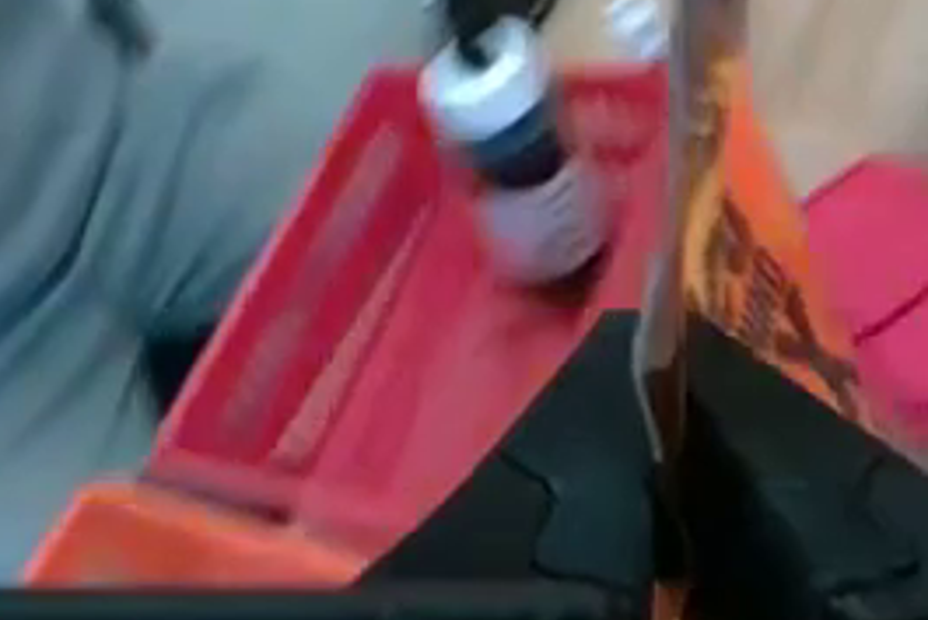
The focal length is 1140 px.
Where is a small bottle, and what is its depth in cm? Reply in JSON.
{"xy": [485, 82], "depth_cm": 29.8}
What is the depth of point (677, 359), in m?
0.09
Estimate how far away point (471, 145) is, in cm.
30.7
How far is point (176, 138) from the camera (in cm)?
77.3
